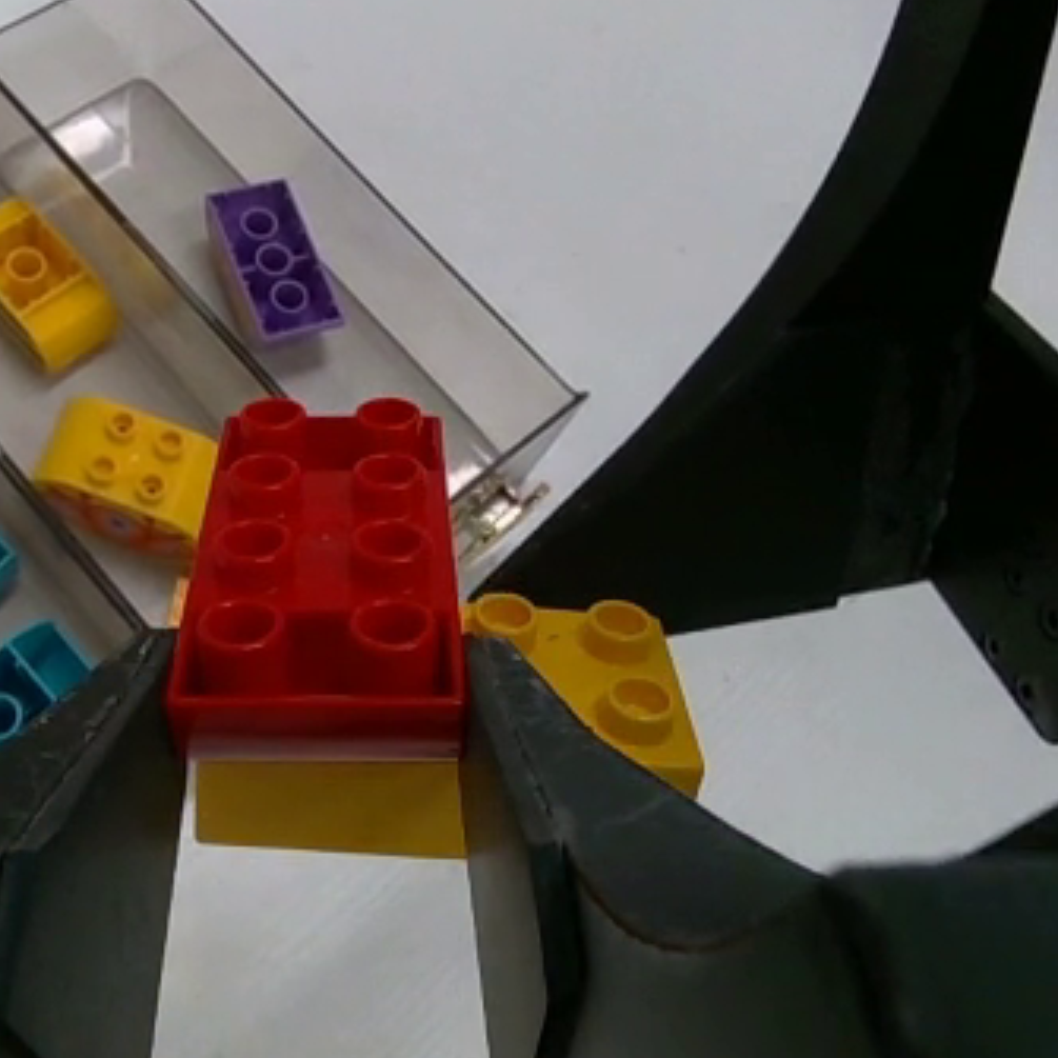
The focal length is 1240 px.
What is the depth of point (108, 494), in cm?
38.0
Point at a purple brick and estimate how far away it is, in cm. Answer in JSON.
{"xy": [263, 244], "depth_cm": 44.8}
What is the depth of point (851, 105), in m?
0.56
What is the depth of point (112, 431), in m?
0.38
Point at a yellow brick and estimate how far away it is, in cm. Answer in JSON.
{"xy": [11, 254], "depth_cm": 42.4}
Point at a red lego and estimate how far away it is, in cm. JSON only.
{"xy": [317, 649], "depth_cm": 13.4}
